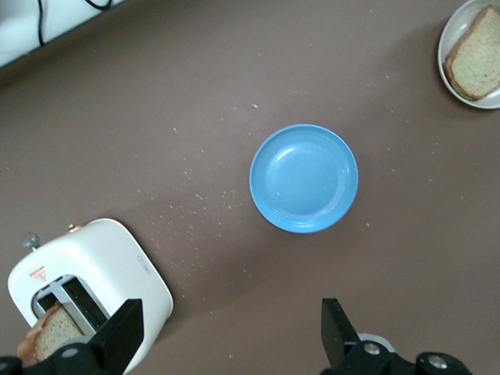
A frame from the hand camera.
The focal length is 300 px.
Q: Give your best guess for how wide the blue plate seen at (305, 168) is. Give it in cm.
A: 19.8 centimeters
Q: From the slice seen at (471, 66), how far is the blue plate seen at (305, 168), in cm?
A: 35.3 centimeters
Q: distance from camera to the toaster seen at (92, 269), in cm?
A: 42.2 centimeters
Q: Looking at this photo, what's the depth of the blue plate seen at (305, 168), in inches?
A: 22.2 inches
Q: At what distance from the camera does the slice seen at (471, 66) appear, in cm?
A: 54.5 centimeters
